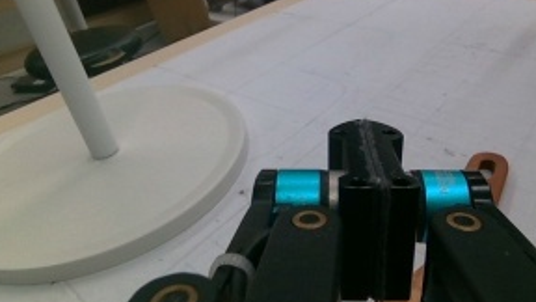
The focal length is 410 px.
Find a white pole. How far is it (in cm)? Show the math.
Pixel: (41, 2)
Edge pixels: (35, 38), (61, 24)
Size in pixels = √((61 − 35)² + (38 − 24)²) = 30 px
True size ≈ 1.7 cm
Depth = focal length × true size ÷ size in pixels = 410 × 1.7 ÷ 30 = 23.2 cm
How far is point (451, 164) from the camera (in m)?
0.275
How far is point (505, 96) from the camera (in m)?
0.345
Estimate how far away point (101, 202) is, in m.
0.254
